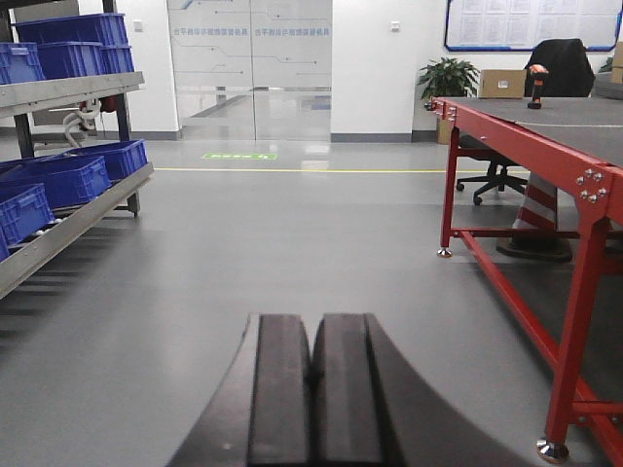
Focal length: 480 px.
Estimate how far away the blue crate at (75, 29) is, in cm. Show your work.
Actual span ≈ 51.9 cm
Endpoints: (17, 29), (125, 29)
Span in the image = 125 − 17 = 108 px
Depth = focal length × actual span ÷ span in the image = 480 × 51.9 ÷ 108 = 230.7 cm
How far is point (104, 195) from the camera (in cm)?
232.4
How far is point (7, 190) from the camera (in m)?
2.012
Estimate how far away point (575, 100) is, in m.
2.532
